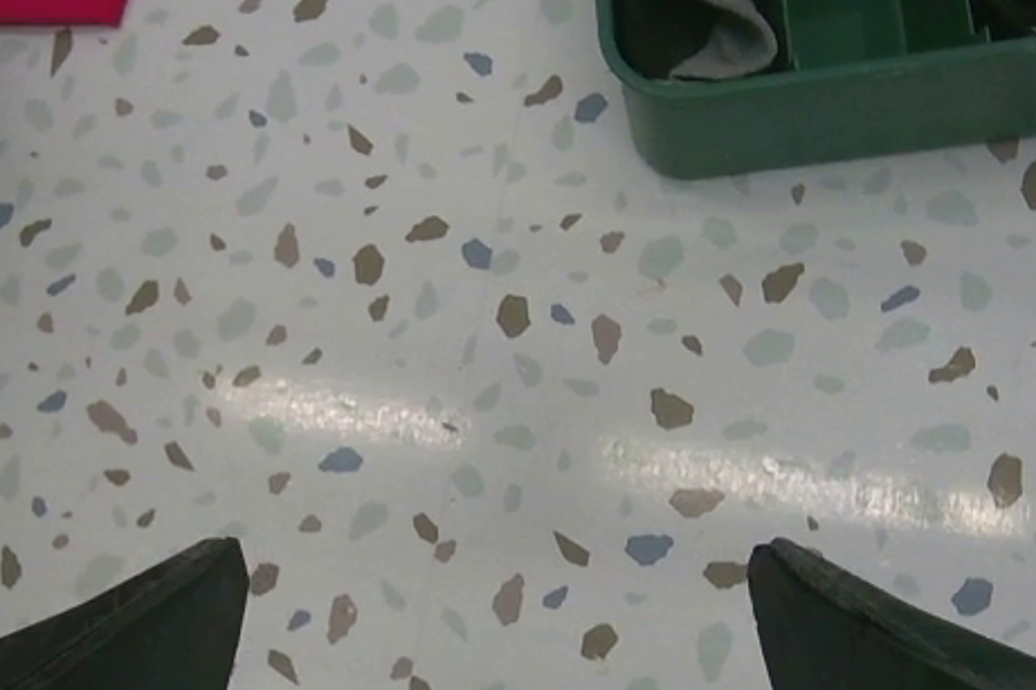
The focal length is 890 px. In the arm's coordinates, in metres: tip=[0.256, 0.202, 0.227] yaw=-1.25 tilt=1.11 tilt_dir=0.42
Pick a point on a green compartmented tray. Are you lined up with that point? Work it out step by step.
Green compartmented tray: at (884, 68)
Going straight down, the gripper lands at: (609, 613)
Gap right in the image ≈ 0.102 m
Gap up in the image ≈ 0.168 m
Image right, in the arm's axes = (cos(yaw), sin(yaw)) = (cos(-1.25), sin(-1.25)) = (0.315, -0.949)
Image up, in the arm's axes = (-sin(yaw), cos(yaw)) = (0.949, 0.315)
Move = gap right × image right + gap up × image up = 0.102 × (0.315, -0.949) + 0.168 × (0.949, 0.315) = (0.192, -0.044) m
Target = tip + move = (0.256, 0.202) + (0.192, -0.044) = (0.448, 0.158) m
Distance to move = √(0.192² + (-0.044)²) = 0.197 m
Lined up (within 0.02 m)? 0.197 ≥ 0.02, so no
